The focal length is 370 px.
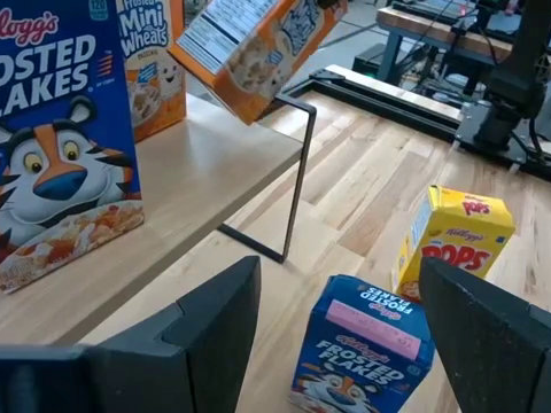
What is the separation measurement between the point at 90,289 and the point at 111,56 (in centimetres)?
10.5

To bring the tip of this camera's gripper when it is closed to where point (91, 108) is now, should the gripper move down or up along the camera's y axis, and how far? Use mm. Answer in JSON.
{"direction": "up", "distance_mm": 61}

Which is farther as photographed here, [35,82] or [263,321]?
[263,321]

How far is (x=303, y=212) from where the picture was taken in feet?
1.546

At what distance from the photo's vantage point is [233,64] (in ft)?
0.778

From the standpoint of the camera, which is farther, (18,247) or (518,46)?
(518,46)

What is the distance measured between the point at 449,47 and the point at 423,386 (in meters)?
1.574

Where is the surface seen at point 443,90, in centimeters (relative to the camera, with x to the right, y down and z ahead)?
(120.5, -83.5, 255.6)

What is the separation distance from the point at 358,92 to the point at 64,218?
0.705m

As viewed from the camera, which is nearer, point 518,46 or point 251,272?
point 251,272

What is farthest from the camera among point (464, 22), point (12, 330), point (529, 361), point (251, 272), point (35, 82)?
point (464, 22)

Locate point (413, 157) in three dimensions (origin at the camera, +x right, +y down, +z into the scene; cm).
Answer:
(23.5, -8.3, 61.1)

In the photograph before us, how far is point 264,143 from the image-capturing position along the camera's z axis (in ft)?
0.996

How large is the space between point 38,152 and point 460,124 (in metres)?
0.709

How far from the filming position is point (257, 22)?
230mm

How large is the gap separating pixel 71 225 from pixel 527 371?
18.4 centimetres

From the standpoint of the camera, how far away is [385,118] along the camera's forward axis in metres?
0.719

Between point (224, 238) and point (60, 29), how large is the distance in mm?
301

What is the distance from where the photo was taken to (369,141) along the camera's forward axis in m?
0.636

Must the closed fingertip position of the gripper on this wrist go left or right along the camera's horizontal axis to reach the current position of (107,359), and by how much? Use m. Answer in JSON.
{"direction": "left", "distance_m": 0.039}

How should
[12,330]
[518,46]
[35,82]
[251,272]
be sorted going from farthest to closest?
[518,46] → [12,330] → [35,82] → [251,272]

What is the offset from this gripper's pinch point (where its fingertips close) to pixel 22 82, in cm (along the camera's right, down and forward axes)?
(-10.9, -6.4, 3.1)

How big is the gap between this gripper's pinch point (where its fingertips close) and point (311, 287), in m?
0.281

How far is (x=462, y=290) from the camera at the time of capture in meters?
0.078

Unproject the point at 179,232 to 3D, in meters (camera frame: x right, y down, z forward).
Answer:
(-0.054, 0.015, 0.217)

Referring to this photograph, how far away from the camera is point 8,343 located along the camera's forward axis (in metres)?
0.159

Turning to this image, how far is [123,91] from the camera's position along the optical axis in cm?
16.9
